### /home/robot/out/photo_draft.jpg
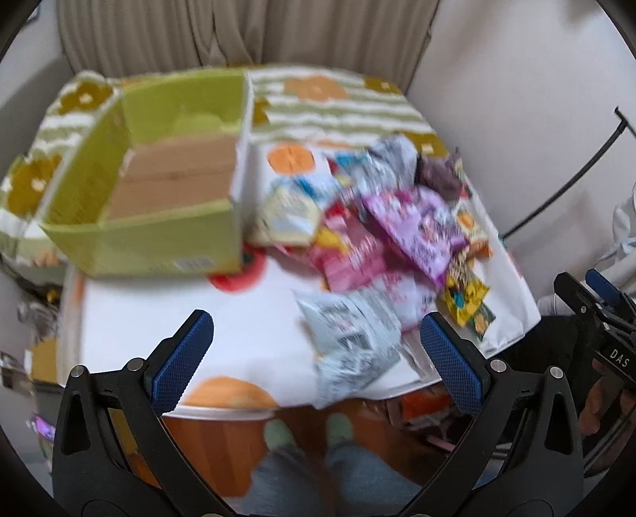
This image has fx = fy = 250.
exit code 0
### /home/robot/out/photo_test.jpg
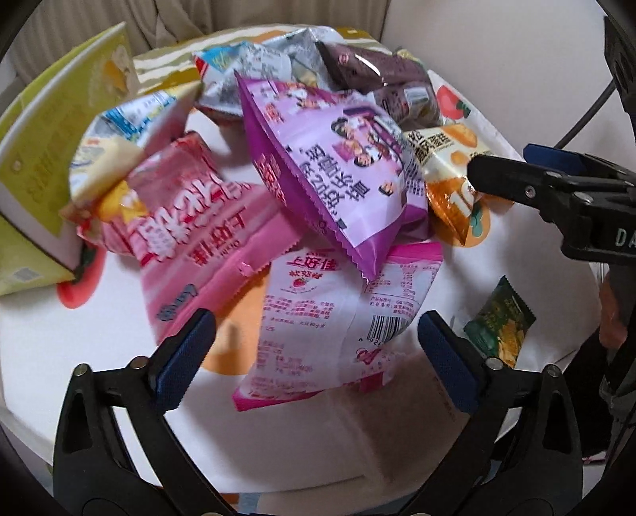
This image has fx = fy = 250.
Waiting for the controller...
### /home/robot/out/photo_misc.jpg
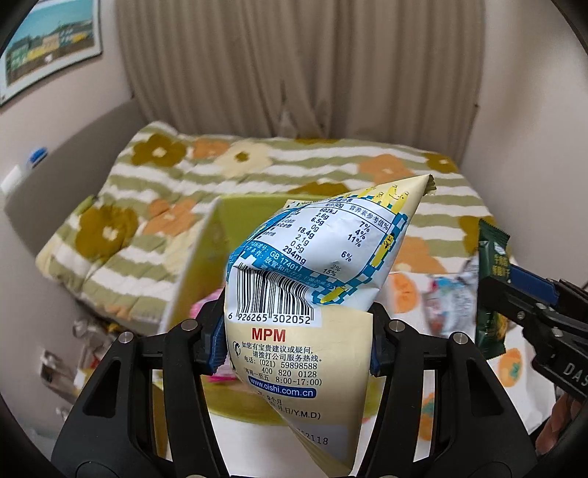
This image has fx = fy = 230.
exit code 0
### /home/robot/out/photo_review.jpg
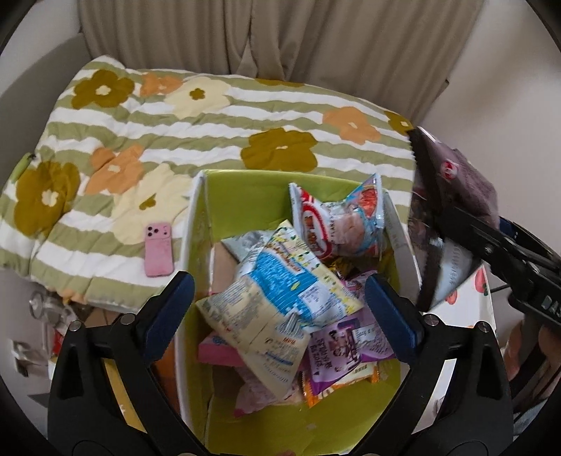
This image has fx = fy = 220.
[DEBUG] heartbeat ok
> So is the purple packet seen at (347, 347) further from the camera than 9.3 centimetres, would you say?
Yes.
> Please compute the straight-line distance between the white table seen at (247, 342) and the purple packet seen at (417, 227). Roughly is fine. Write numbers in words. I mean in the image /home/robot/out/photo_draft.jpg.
Twenty-two centimetres.
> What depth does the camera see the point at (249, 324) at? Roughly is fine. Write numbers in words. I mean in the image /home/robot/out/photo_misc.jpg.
Seven centimetres.
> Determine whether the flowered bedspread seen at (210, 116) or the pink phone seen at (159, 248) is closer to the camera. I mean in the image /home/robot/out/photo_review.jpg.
The pink phone.
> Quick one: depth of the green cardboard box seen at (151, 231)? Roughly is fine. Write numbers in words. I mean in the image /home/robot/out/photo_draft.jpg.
Sixteen centimetres.
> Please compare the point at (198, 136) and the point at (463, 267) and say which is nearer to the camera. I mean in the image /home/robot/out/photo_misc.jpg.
The point at (463, 267).
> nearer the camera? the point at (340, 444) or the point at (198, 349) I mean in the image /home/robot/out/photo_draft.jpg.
The point at (198, 349).
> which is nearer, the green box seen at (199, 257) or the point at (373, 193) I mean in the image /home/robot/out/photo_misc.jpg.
The point at (373, 193).
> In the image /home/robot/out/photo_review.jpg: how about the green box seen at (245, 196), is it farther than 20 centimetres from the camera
Yes.
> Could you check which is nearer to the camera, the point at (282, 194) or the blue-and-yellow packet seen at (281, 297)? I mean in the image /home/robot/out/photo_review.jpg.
The blue-and-yellow packet seen at (281, 297).
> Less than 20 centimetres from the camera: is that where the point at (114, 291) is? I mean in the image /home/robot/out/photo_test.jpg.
Yes.
